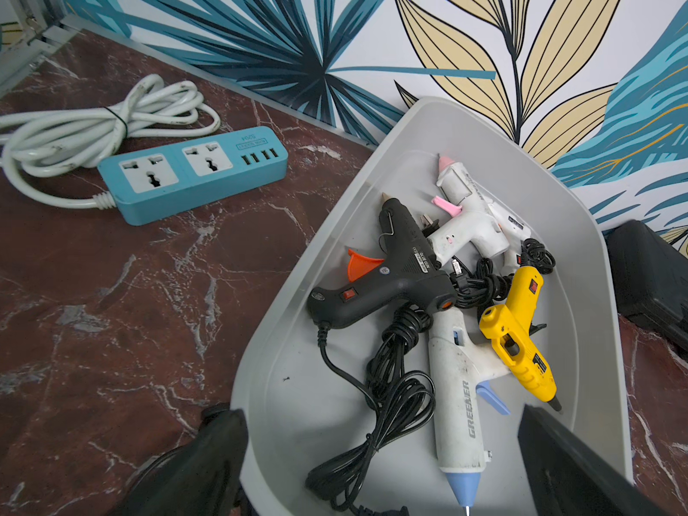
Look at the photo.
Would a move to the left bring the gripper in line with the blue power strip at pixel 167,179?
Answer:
Yes
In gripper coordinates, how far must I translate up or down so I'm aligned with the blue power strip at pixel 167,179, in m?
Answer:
0.029 up
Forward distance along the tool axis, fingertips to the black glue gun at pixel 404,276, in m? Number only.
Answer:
0.183
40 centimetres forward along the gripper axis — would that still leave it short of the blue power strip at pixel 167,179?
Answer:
No
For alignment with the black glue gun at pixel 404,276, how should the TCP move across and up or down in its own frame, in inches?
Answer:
0.8 to the right, 2.2 down
